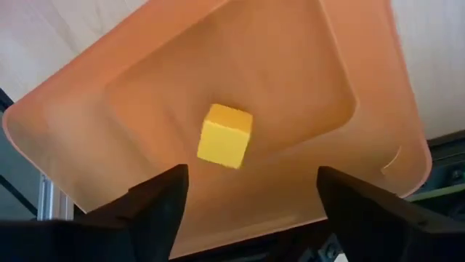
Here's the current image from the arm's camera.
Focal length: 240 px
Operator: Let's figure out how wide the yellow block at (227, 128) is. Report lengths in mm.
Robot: Around 30 millimeters, I'd say.
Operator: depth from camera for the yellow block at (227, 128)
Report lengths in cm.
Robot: The depth is 14.5 centimeters.
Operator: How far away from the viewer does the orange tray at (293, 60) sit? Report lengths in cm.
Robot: The orange tray at (293, 60) sits about 15.4 centimeters away.
